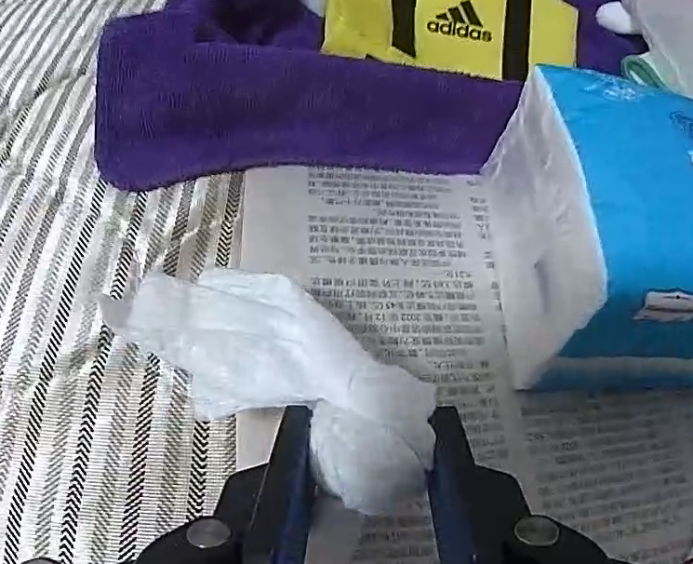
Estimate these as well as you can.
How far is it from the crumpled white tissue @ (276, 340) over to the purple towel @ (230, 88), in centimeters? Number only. 8.7
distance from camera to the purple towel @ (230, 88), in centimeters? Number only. 17.2
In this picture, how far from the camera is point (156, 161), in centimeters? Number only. 18.3
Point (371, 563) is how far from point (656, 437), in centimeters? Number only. 9.4
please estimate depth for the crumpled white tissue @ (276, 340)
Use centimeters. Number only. 13.3
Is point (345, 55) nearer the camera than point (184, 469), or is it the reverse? point (184, 469)
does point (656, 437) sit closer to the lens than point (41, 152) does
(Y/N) Y
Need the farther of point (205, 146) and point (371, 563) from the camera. point (205, 146)
